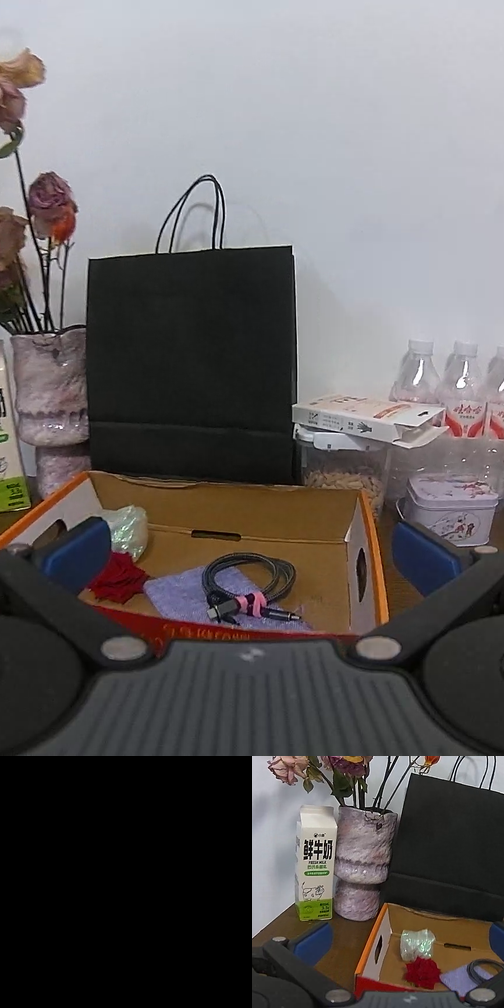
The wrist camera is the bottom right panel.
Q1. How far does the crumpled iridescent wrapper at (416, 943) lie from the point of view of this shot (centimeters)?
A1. approx. 40.0 cm

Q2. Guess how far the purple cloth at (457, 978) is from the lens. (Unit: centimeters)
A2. approx. 37.8 cm

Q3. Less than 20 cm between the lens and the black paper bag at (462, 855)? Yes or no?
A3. no

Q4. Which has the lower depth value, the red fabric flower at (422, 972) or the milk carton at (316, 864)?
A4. the red fabric flower

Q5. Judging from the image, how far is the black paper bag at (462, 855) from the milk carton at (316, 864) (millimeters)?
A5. approx. 287 mm

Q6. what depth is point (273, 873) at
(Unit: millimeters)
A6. approx. 695 mm

